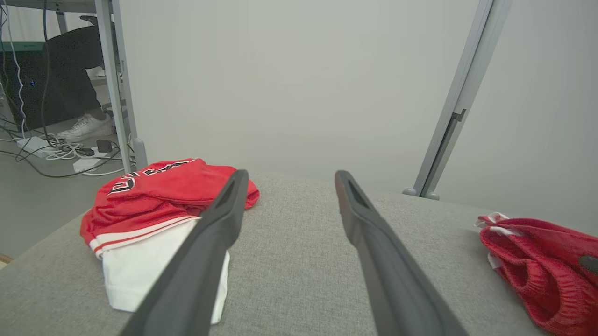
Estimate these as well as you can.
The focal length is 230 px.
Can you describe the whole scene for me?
Two gripper fingers reach over a grey surface, with a crumpled red and white garment on the left and another bundle of red fabric at the right edge. Pale panels with metal posts stand behind the surface. Cables and some equipment are visible in the background on the left.

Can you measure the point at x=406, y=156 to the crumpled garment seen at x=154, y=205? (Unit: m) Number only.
0.643

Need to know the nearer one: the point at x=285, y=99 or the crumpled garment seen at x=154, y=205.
crumpled garment seen at x=154, y=205

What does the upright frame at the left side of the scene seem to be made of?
It seems to be made of grey metal.

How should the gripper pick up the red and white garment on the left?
Pinch a raised fold and lift gently.

